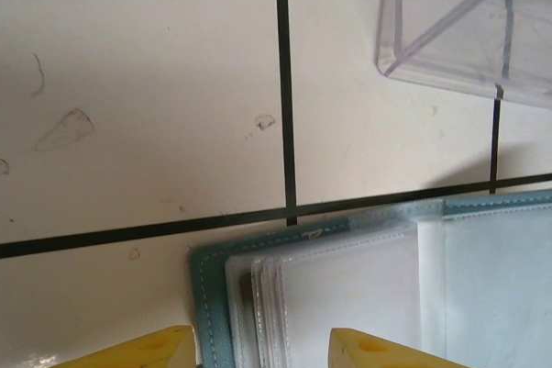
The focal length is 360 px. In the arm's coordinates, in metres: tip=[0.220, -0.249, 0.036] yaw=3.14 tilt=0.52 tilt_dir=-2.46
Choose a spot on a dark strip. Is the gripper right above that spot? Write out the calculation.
Dark strip: at (288, 111)
Going straight down, the gripper lands at: (232, 312)
Offset right in the image: about 0.022 m
Offset up in the image: about 0.063 m
Image right, in the arm's axes = (cos(yaw), sin(yaw)) = (cos(3.14), sin(3.14)) = (-1.000, 0.002)
Image up, in the arm's axes = (-sin(yaw), cos(yaw)) = (-0.002, -1.000)
Move = offset right * image right + offset up * image up = 0.022 * (-1.000, 0.002) + 0.063 * (-0.002, -1.000) = (-0.022, -0.063) m
Goal = tip + move = (0.220, -0.249) + (-0.022, -0.063) = (0.198, -0.312) m
Length of the move = sqrt((-0.022)^2 + (-0.063)^2) = 0.067 m
Lined up (within 0.02 m)? 0.067 >= 0.02, so no
